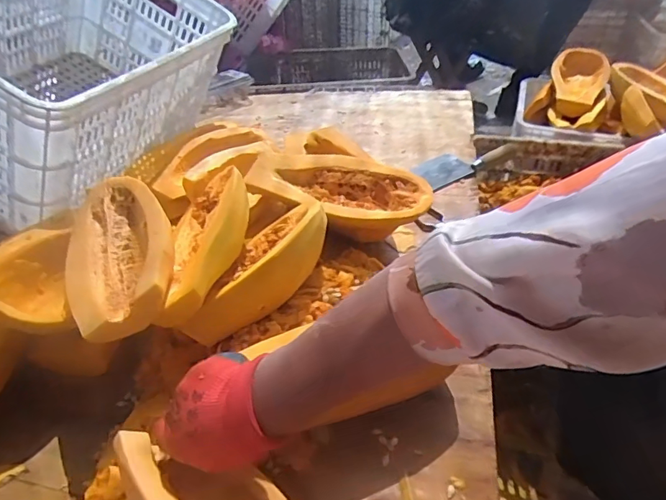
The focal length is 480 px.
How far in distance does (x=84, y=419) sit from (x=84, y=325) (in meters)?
0.134

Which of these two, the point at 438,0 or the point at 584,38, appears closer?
the point at 438,0

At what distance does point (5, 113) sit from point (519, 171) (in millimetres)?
947

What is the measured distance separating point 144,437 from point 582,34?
234.7 cm

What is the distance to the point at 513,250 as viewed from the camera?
0.265 m

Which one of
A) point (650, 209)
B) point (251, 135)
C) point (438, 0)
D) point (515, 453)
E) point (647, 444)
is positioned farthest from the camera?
point (438, 0)

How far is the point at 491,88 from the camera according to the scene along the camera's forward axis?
2012 millimetres

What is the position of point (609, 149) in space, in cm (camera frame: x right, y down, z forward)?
(57.6, -20.9, 100.0)

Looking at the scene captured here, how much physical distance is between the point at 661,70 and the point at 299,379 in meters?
1.305

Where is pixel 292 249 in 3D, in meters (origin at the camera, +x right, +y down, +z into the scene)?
(-0.046, -0.001, 0.540)

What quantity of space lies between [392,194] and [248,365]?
37.5 centimetres

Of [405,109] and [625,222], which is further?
[405,109]

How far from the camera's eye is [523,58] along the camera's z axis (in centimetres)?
174.0

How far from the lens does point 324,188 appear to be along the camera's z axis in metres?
0.682

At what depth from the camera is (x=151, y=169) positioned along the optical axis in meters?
0.887

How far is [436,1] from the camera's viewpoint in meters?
1.579

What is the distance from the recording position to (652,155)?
0.225m

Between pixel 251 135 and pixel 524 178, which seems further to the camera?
pixel 524 178

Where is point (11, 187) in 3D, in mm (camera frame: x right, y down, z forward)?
(-465, -90, 695)

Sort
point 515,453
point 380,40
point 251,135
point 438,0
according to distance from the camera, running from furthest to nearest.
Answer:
point 380,40
point 438,0
point 251,135
point 515,453

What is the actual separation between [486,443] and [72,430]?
0.425 metres

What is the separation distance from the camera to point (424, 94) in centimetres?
121.3

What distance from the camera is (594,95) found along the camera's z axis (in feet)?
3.647
